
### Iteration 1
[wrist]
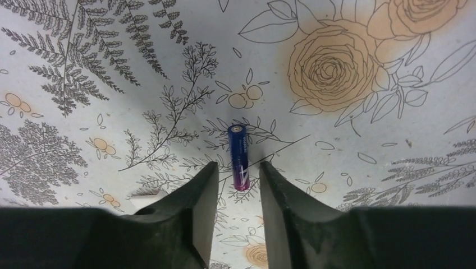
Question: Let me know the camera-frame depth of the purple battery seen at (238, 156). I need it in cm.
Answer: 14.4


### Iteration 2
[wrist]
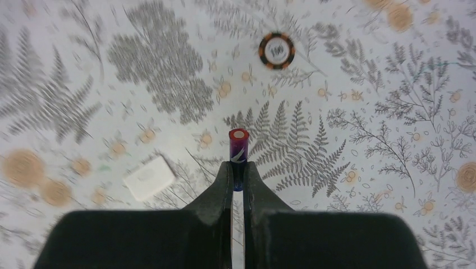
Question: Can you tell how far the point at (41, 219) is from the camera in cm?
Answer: 25.8


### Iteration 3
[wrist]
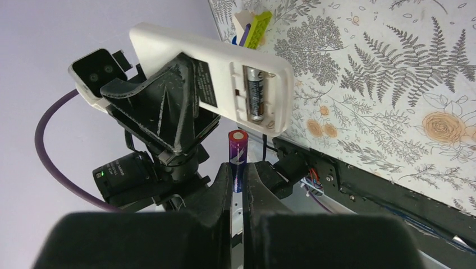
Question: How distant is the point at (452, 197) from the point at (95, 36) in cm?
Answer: 71.5

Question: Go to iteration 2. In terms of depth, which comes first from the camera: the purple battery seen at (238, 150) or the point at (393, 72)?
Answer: purple battery seen at (238, 150)

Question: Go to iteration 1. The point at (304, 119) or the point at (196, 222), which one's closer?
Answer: point at (196, 222)

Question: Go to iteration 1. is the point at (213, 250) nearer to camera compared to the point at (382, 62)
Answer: no

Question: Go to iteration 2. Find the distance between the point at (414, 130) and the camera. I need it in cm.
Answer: 29.4

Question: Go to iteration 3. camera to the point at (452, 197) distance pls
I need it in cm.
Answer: 30.0

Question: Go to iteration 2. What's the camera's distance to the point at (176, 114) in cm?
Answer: 26.0

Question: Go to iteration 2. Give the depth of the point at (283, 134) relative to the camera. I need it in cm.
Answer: 27.6

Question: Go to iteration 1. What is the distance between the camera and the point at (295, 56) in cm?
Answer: 11.0

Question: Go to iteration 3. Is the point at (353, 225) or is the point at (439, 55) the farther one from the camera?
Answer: point at (439, 55)

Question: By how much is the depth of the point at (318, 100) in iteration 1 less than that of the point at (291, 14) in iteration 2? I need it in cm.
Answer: 14.0

